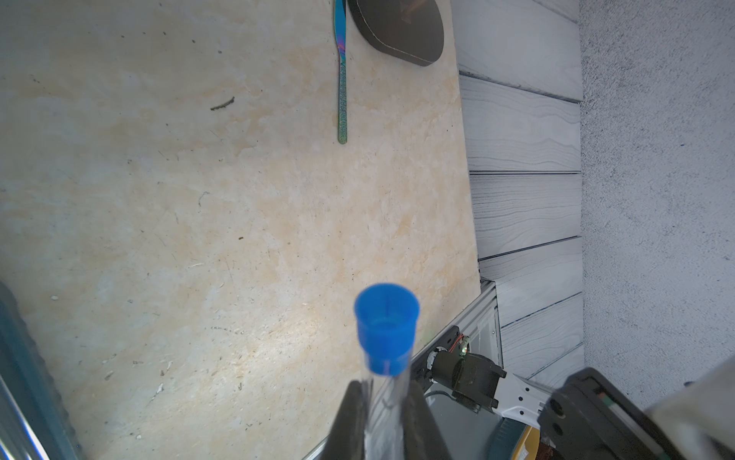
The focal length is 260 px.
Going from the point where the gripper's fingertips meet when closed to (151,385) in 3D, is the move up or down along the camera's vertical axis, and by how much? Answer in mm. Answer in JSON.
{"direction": "down", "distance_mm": 80}

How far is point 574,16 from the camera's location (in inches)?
18.88

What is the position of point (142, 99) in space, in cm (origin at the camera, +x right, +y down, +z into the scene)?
(-21.8, -12.6, 23.9)

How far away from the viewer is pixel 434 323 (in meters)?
0.57

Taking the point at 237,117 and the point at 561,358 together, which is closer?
the point at 237,117

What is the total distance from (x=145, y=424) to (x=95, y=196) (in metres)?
0.21

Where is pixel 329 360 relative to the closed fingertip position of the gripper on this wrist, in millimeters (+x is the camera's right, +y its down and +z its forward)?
(-71, 114, 294)

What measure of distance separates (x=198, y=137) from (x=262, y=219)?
101 millimetres

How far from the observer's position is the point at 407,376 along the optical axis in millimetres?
74

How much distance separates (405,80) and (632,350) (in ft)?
2.38

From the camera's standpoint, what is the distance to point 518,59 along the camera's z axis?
0.55 meters

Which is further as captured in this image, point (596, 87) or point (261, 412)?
point (596, 87)

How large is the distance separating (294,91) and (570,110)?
0.54 meters

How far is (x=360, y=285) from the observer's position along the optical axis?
0.42 meters

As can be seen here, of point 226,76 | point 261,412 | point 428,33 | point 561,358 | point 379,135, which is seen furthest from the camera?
point 561,358

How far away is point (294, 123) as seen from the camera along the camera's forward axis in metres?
0.34

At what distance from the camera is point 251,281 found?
1.018 feet

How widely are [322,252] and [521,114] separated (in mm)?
537

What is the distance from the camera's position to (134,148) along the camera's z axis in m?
0.24

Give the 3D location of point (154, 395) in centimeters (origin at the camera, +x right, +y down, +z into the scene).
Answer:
(-22.1, 14.1, 25.5)

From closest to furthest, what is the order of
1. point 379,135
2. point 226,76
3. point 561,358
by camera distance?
point 226,76 < point 379,135 < point 561,358

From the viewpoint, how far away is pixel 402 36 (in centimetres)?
43.2

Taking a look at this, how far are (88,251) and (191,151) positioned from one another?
119 millimetres

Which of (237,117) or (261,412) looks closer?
(237,117)

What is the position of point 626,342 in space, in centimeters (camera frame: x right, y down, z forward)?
(56.3, 20.6, 57.6)

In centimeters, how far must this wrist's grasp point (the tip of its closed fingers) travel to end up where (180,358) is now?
27.5

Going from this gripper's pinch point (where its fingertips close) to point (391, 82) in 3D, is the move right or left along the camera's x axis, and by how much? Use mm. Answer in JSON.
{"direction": "right", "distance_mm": 27}
